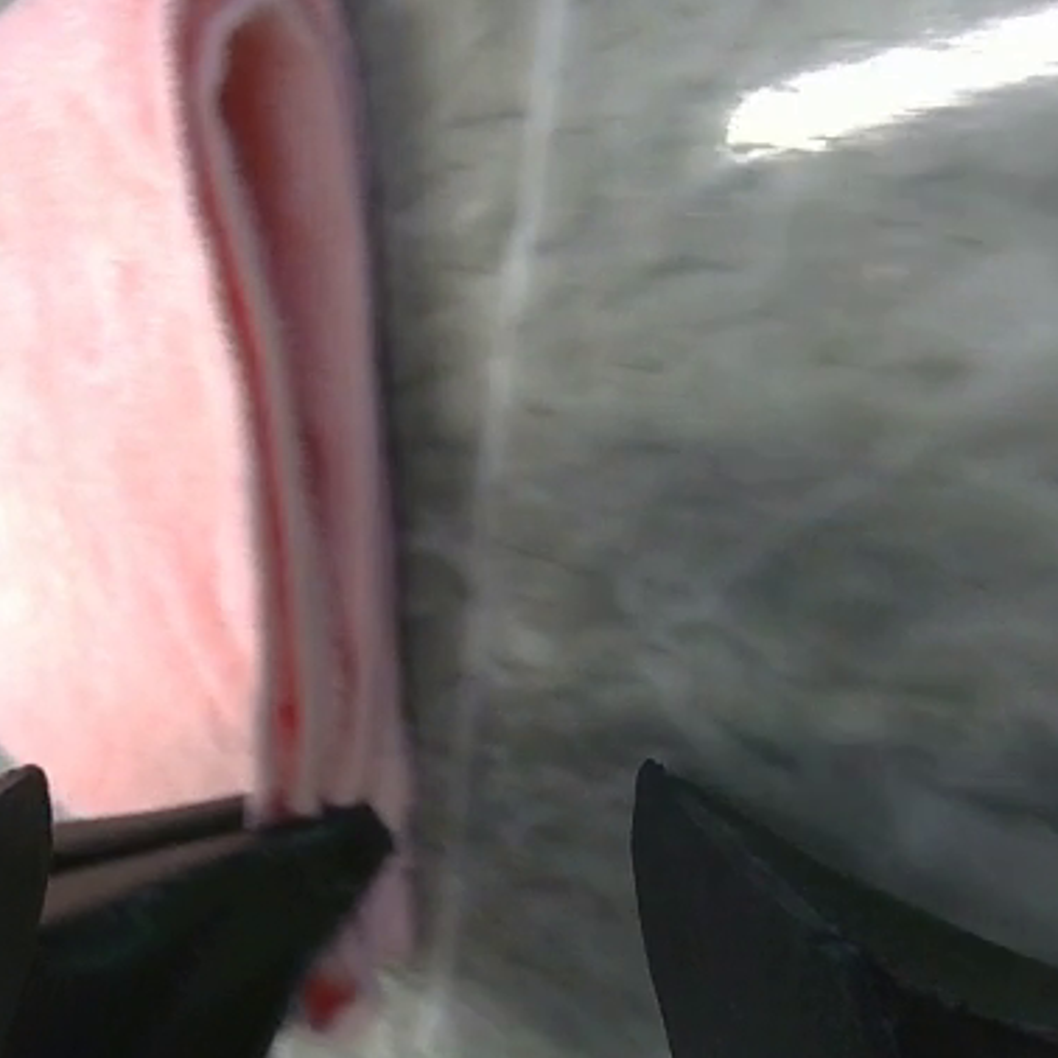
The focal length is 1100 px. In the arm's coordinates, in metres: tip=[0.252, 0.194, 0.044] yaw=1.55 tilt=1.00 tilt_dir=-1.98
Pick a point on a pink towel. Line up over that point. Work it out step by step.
Pink towel: at (85, 258)
Going straight down, the gripper lands at: (537, 714)
Error right in the image ≈ -0.093 m
Error up in the image ≈ 0.055 m
Image right, in the arm's axes = (cos(yaw), sin(yaw)) = (cos(1.55), sin(1.55)) = (0.021, 1.000)
Image up, in the arm's axes = (-sin(yaw), cos(yaw)) = (-1.000, 0.021)
Move = error right · image right + error up · image up = -0.093 · (0.021, 1.000) + 0.055 · (-1.000, 0.021) = (-0.057, -0.092) m
Target = tip + move = (0.252, 0.194) + (-0.057, -0.092) = (0.195, 0.102) m
Distance to move = √((-0.057)² + (-0.092)²) = 0.108 m
Lined up already (within 0.02 m)? 0.108 ≥ 0.02, so no
